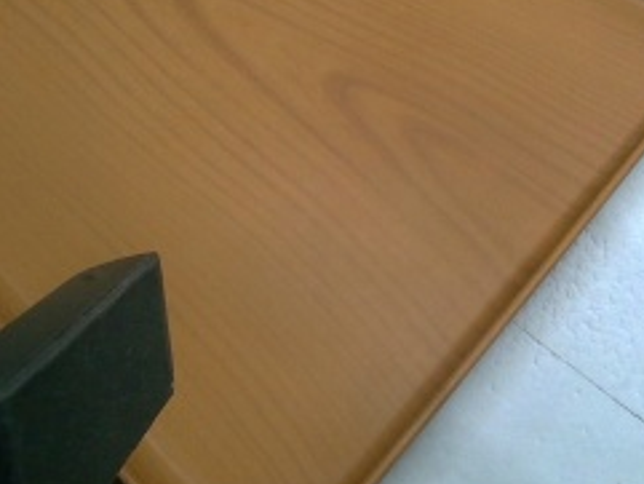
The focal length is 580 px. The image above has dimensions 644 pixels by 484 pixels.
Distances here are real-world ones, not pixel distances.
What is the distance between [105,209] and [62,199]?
1.8 cm

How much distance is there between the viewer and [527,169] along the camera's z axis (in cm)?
19.9

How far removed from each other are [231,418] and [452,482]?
0.067m

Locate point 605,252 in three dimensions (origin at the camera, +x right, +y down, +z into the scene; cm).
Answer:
(9.4, 0.4, 18.4)

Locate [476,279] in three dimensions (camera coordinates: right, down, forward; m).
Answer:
(0.050, 0.012, 0.183)

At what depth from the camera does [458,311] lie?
17.9cm

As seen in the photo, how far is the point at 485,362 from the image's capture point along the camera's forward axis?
174 mm

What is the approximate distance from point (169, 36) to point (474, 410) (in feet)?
0.643

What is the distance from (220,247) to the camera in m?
0.203

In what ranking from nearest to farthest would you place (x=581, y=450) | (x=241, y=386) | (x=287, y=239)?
(x=581, y=450)
(x=241, y=386)
(x=287, y=239)

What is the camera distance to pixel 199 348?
0.187 metres

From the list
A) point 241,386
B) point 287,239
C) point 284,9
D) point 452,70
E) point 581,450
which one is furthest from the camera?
point 284,9

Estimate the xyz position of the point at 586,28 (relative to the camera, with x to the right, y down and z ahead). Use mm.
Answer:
(108, -87, 225)

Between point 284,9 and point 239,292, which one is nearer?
point 239,292

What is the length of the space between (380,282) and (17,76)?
7.08 inches

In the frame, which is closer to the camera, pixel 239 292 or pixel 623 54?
pixel 239 292

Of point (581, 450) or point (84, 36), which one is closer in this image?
point (581, 450)

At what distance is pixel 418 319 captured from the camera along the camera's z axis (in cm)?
18.0

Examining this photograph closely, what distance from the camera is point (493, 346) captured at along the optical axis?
0.176m

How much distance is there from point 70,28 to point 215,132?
0.309ft

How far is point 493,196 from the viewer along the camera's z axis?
0.644 ft

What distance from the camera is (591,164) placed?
0.196 metres

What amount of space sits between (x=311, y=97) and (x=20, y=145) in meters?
0.113
